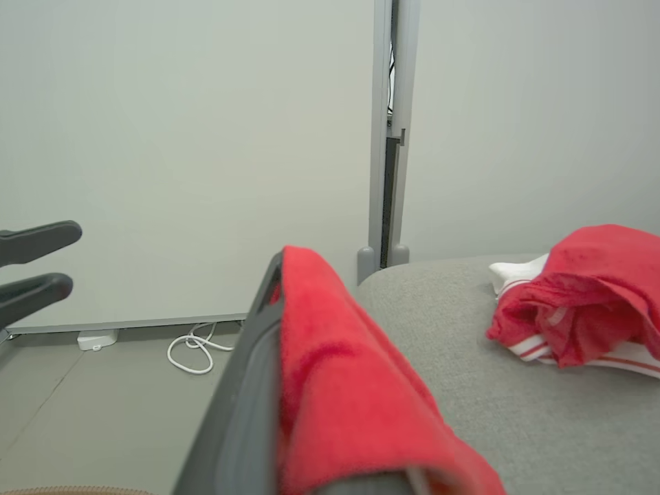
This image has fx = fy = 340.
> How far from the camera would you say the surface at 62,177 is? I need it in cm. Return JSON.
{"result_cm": 64.2}
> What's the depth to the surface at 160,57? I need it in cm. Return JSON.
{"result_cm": 57.6}
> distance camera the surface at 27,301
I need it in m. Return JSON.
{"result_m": 0.105}
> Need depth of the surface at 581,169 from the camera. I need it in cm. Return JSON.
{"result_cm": 76.8}
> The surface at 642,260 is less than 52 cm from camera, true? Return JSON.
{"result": true}
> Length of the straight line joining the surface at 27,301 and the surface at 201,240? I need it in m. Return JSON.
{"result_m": 0.666}
